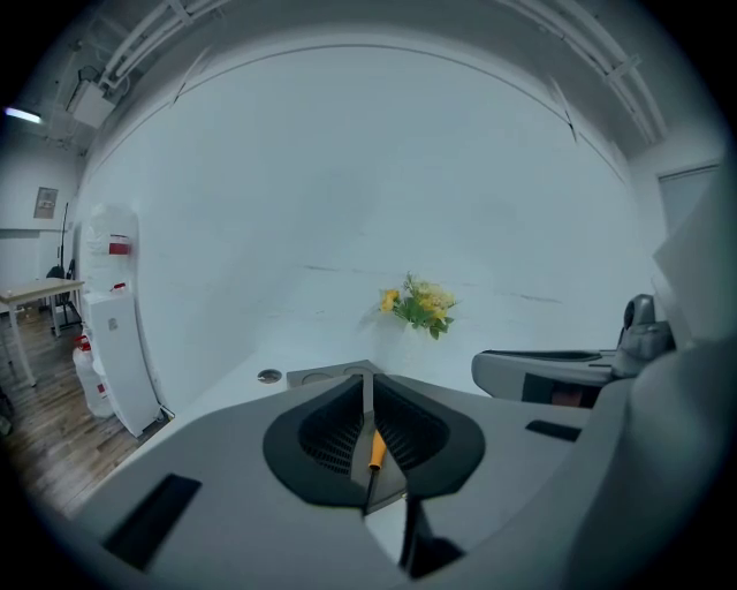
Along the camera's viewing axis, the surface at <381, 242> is 467 mm out.
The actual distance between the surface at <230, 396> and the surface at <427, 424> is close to 447 mm.
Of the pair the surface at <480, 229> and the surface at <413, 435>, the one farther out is the surface at <480, 229>.
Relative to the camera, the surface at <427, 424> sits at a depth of 60 mm.
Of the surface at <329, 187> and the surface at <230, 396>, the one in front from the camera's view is the surface at <230, 396>.
